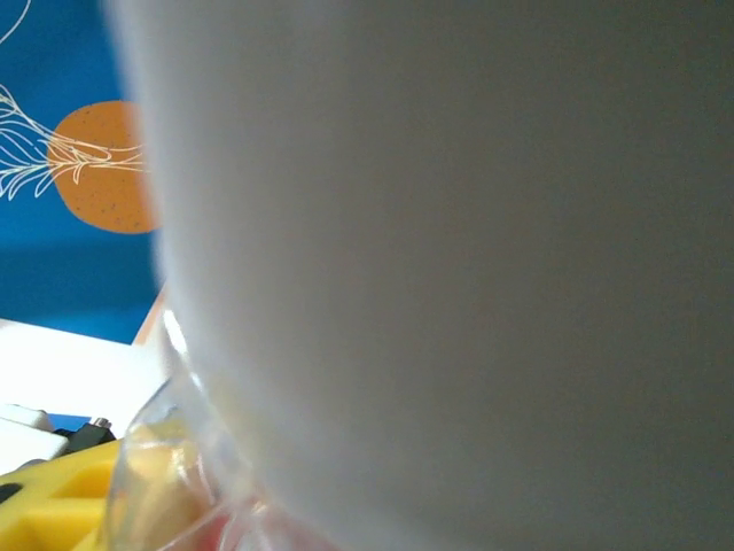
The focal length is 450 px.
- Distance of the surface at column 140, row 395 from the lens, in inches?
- Its depth is about 26.5 inches.
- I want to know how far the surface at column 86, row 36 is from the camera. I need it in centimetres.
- Depth: 46.4 centimetres.
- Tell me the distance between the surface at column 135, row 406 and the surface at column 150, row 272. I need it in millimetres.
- Looks like 222 millimetres.
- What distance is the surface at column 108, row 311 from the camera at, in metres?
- The camera is 0.592 metres from the surface at column 108, row 311.
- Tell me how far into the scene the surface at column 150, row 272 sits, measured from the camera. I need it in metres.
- Looks like 0.606 metres.
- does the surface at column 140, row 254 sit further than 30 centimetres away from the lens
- yes
